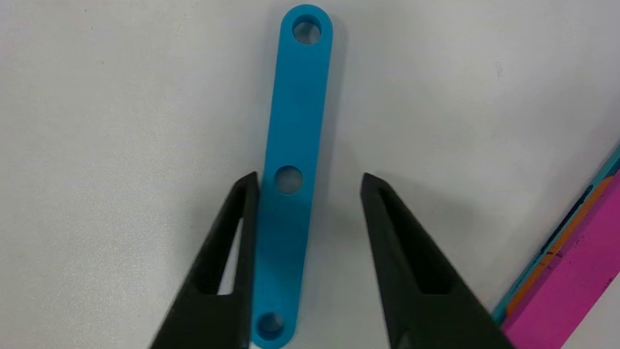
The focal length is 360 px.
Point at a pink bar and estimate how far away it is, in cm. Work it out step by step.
Pixel: (596, 251)
Edges: (556, 261), (601, 295)
Apparent size = sqrt((601 - 556)^2 + (295 - 261)^2) = 56 px
Physical size: about 2.0 cm
Depth = focal length * physical size / apparent size = 360 * 2.0 / 56 = 12.9 cm
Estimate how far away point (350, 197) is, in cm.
13.4
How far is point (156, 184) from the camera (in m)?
0.131
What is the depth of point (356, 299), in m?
0.135
